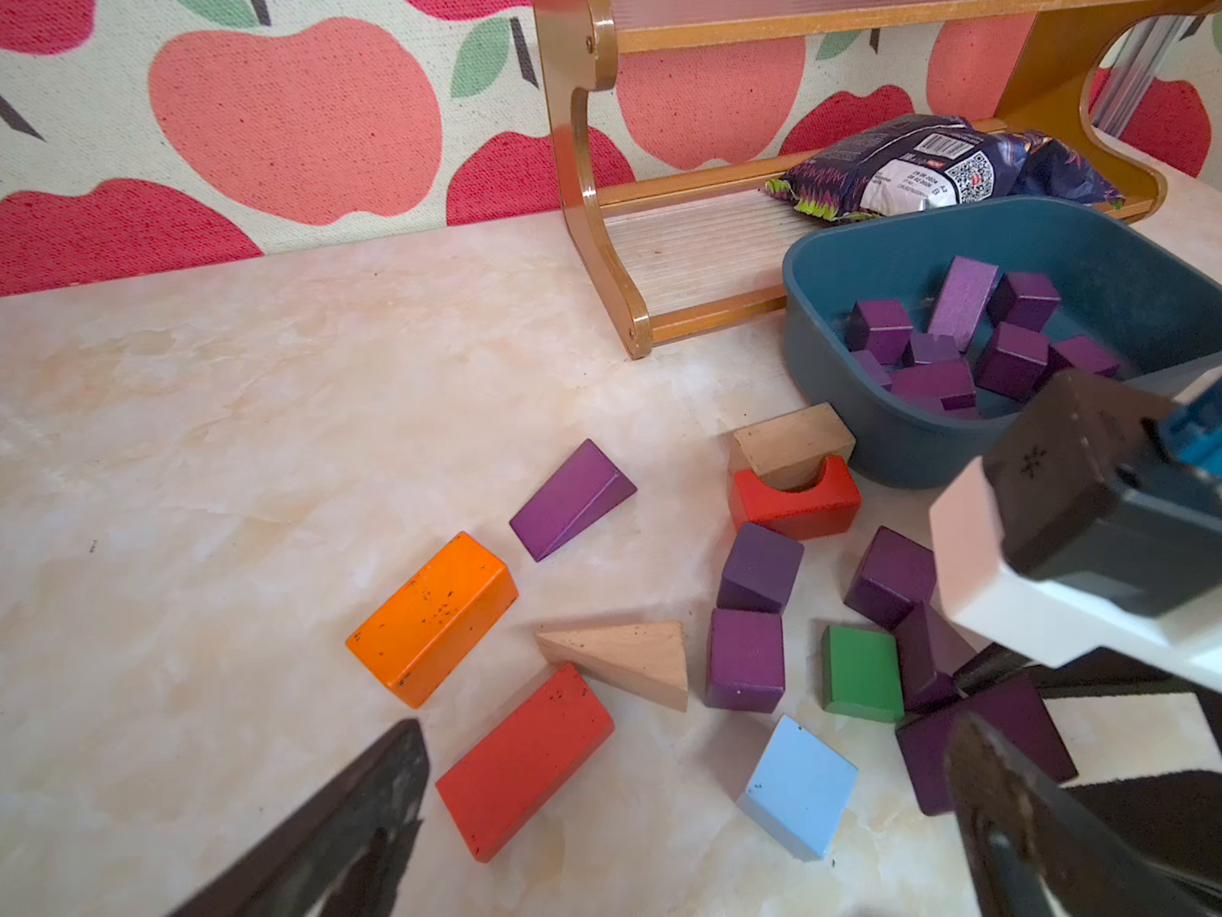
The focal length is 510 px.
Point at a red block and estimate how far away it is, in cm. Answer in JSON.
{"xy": [509, 775], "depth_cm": 18.8}
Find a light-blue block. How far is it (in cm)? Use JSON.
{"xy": [793, 800], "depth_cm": 17.2}
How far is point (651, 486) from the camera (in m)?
0.29
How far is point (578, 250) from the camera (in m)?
0.42
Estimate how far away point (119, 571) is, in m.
0.25
